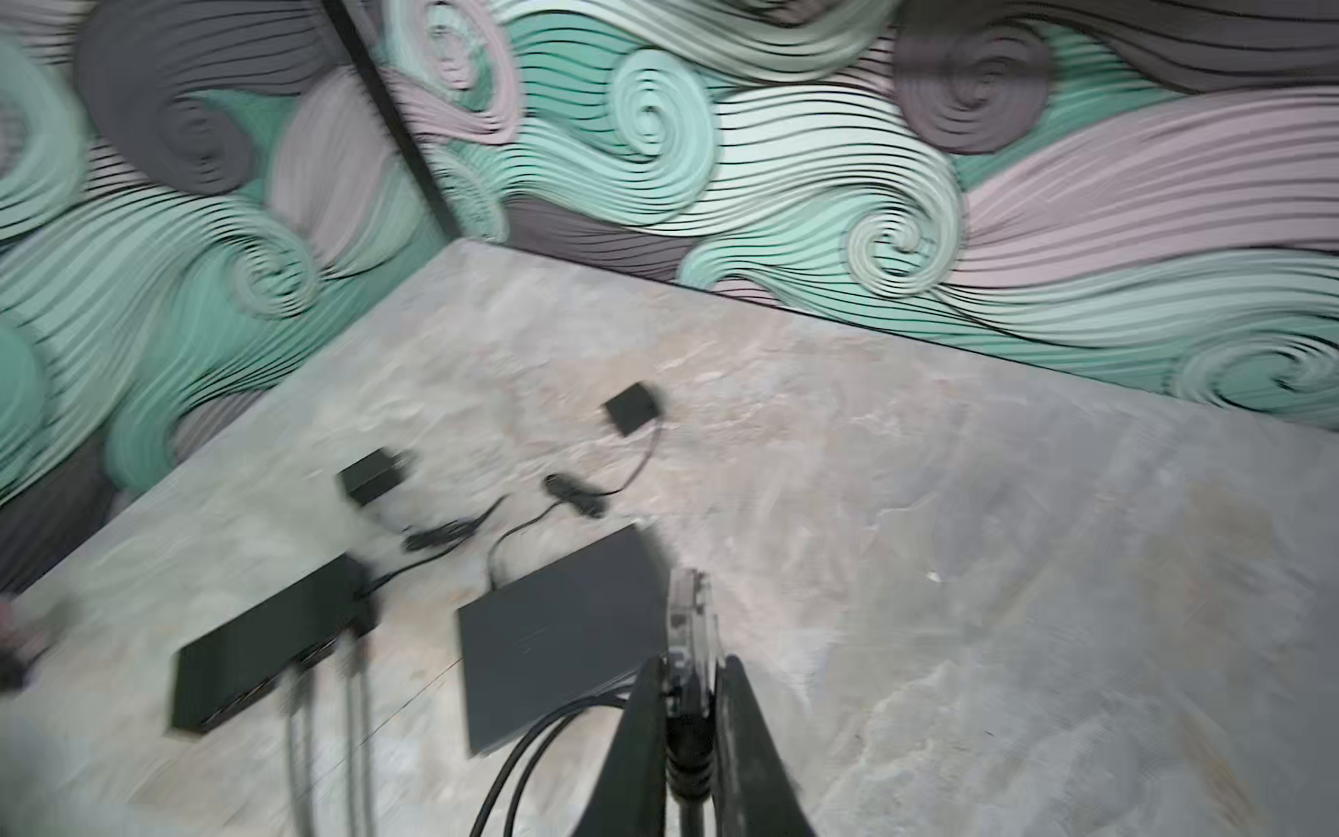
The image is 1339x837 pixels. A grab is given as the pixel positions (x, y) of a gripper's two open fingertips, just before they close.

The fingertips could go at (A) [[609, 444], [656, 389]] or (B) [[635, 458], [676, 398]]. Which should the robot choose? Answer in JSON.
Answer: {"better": "A", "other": "slips"}

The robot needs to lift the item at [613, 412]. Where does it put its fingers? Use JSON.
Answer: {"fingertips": [[598, 430], [667, 399]]}

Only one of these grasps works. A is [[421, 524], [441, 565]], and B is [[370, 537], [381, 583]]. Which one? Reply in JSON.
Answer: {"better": "A", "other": "misses"}

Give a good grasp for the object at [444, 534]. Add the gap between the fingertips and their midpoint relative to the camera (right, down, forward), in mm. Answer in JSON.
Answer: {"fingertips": [[404, 555], [487, 522]], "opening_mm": 80, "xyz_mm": [-232, 115, 449]}

